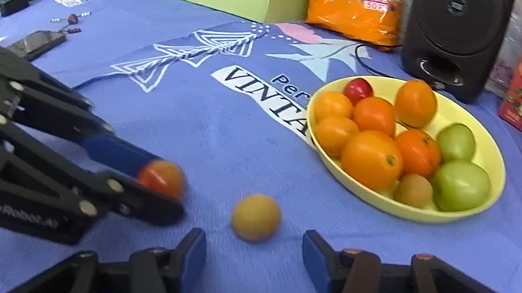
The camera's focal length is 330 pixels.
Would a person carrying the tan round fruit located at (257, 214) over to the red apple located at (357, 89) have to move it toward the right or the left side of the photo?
Right.

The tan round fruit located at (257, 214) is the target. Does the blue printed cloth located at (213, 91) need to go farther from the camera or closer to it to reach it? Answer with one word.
Closer.

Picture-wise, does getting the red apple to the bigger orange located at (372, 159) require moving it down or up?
Down.

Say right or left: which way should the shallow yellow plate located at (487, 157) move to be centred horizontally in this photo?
Left.

